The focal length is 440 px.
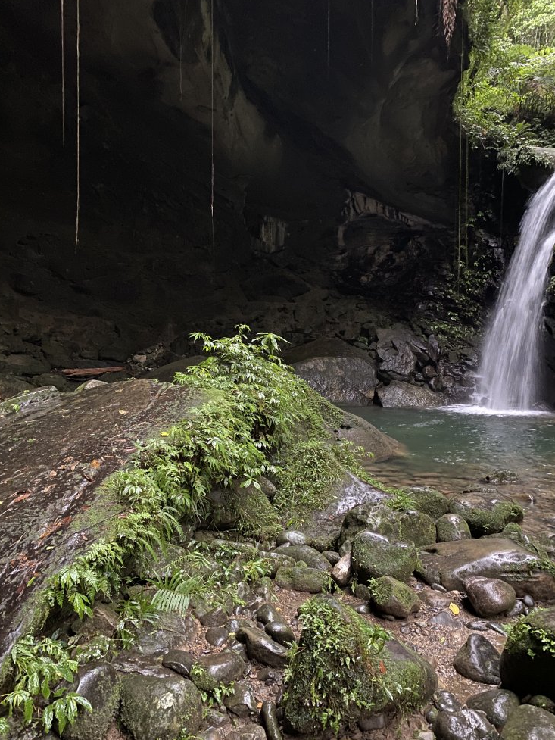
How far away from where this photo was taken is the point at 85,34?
983 centimetres

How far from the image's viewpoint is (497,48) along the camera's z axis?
12515mm

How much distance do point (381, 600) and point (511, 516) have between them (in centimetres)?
205

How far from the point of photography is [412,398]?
42.6ft

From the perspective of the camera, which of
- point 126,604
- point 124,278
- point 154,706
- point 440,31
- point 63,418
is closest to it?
point 154,706

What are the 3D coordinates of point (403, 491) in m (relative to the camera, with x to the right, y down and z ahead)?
(1.19, 1.15, 4.21)

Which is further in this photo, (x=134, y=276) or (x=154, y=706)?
(x=134, y=276)

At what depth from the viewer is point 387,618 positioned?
256 cm

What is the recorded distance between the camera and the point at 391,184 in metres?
14.7

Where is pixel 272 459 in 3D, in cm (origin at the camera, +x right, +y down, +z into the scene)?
(-4, 81, 404)

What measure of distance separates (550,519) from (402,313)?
483 inches

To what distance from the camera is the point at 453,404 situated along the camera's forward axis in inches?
518

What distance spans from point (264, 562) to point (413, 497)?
171cm

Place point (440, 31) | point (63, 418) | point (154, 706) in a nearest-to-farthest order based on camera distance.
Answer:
point (154, 706) < point (63, 418) < point (440, 31)

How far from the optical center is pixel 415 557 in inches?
118

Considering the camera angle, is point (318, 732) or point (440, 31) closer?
point (318, 732)

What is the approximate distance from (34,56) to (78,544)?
42.1 feet

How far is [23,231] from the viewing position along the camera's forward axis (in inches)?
508

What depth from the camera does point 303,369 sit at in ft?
43.9

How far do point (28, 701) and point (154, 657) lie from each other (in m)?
0.53

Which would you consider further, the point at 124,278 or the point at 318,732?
the point at 124,278

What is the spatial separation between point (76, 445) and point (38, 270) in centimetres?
1188

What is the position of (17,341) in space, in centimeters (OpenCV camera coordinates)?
(-670, -72, 1147)
